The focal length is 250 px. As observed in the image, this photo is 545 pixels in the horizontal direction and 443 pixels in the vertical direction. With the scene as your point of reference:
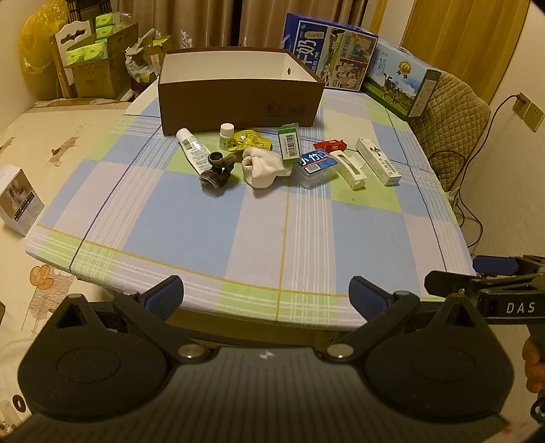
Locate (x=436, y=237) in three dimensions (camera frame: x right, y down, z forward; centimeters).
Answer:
(33.0, 4.1, 41.0)

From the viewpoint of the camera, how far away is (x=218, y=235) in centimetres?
35.0

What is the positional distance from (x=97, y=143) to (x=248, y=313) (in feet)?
1.526

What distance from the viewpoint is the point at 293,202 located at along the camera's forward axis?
0.412 meters

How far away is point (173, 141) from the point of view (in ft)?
1.551

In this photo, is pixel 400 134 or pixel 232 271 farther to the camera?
pixel 400 134

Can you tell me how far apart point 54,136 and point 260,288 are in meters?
1.241

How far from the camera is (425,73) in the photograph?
0.553m

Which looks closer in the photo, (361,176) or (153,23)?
(361,176)

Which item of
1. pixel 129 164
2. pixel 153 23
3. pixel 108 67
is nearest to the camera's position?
pixel 129 164

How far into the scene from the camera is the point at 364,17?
1117 mm

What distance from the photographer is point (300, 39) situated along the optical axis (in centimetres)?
58.3

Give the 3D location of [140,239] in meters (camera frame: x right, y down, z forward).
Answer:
(-0.176, 0.033, 0.324)

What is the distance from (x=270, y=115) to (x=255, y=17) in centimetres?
135.4

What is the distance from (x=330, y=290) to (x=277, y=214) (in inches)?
5.58

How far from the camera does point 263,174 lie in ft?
1.255

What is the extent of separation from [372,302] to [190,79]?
2.332ft

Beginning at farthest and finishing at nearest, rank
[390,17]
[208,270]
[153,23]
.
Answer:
[153,23]
[390,17]
[208,270]

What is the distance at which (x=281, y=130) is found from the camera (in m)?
0.379

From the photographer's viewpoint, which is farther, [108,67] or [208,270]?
[108,67]

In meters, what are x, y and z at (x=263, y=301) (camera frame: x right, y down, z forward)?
(-0.004, 0.104, 0.299)

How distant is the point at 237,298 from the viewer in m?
0.296

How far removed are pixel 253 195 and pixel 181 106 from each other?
23.1 cm
